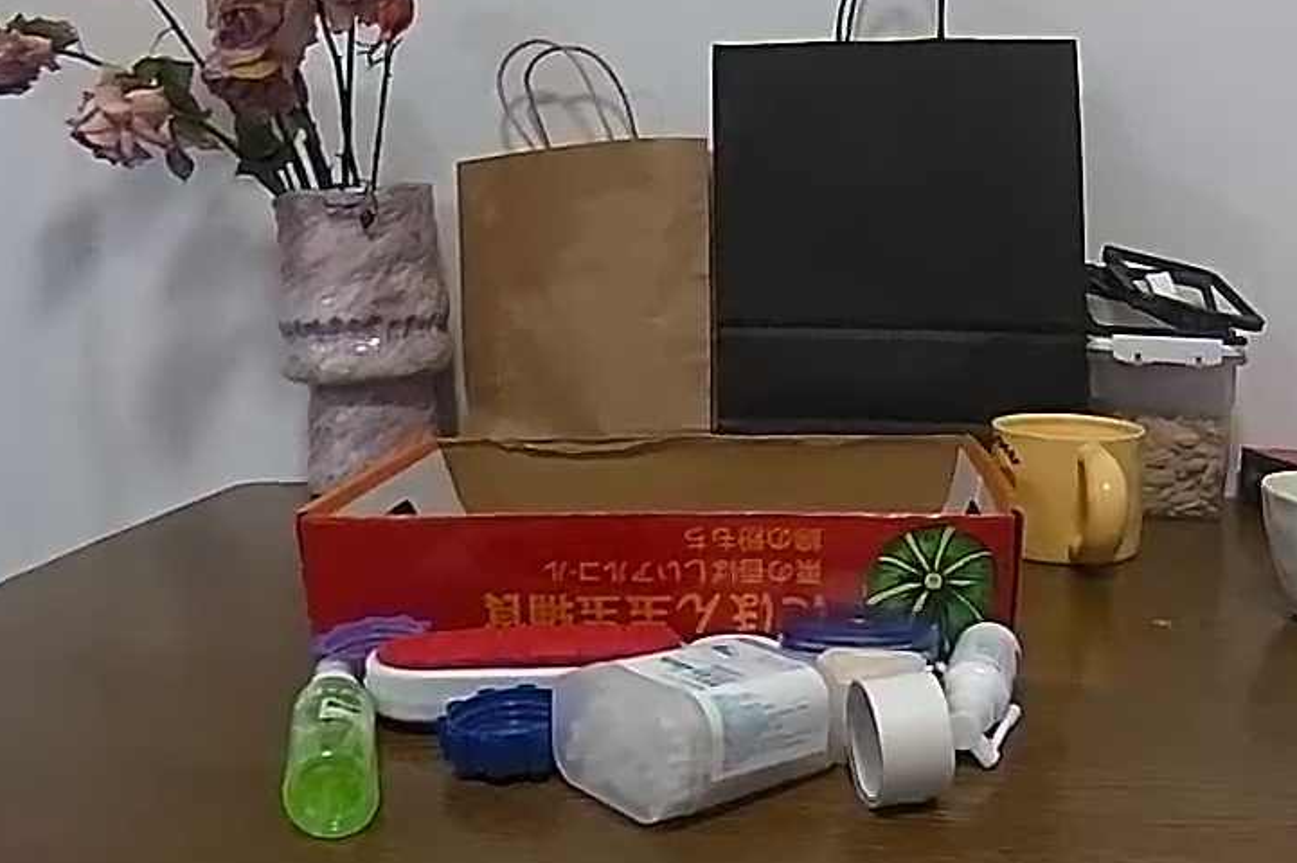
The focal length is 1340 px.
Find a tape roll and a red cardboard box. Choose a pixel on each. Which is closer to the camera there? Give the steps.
Tape roll: at (902, 738), depth ≈ 43.0 cm
Red cardboard box: at (702, 534), depth ≈ 58.9 cm
Comparison: 43.0 < 58.9
Closer to the camera: tape roll
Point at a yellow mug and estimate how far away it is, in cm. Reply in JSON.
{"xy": [1082, 470], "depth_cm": 71.9}
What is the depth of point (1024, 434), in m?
0.750
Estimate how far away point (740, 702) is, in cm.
44.7
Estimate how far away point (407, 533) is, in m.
0.614
